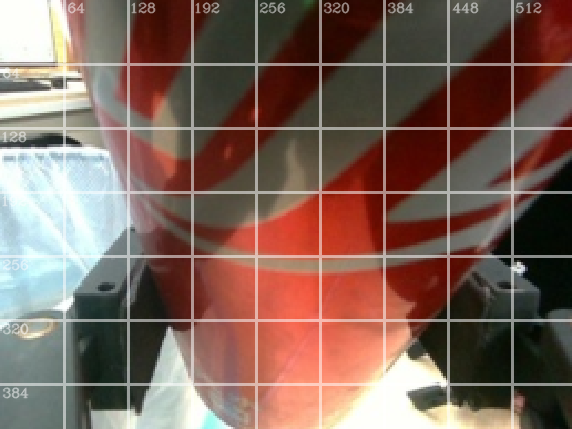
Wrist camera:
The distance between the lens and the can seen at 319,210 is 0.046m.
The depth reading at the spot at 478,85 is 0.037m.
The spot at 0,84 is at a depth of 1.527m.
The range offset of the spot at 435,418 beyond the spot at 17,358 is 0.413m.
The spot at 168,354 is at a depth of 0.194m.
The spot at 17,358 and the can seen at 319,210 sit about 0.048m from each other.
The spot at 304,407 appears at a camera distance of 0.084m.
